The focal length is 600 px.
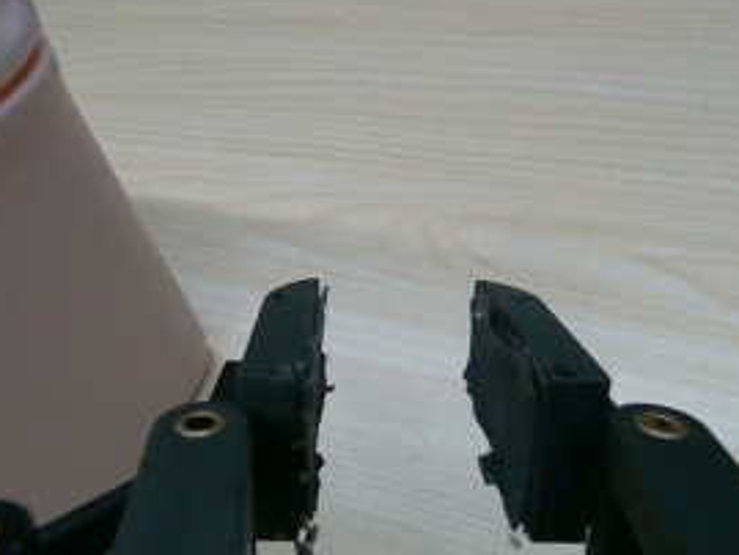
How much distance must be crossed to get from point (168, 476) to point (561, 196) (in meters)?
0.230

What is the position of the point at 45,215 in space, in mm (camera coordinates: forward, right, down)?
(134, -75, -14)

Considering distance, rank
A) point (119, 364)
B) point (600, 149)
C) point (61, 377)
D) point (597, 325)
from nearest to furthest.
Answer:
point (61, 377) < point (119, 364) < point (597, 325) < point (600, 149)

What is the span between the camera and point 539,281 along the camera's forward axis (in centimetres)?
23.2

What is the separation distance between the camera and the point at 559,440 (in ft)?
0.246

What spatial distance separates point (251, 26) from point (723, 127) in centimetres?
27.9

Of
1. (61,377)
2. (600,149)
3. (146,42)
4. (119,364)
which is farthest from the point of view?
(146,42)

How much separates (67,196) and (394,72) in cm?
23.2

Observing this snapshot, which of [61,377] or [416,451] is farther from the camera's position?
[416,451]

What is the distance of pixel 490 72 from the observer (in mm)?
322

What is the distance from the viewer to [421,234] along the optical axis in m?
0.255

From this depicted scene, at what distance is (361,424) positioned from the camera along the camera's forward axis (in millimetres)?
203

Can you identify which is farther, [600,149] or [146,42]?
[146,42]

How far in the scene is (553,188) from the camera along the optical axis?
0.262 metres

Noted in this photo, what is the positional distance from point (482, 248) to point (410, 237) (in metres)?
0.030

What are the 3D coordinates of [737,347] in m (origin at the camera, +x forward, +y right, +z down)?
(0.204, 0.123, 0.024)

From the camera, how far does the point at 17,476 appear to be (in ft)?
0.463

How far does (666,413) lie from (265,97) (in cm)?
30.2

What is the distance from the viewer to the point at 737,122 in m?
0.273

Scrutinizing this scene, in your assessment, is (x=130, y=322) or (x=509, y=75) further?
(x=509, y=75)

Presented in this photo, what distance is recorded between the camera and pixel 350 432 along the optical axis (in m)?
0.201

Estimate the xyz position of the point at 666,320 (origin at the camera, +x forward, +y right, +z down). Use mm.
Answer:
(214, 104, 15)

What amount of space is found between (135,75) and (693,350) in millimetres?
340
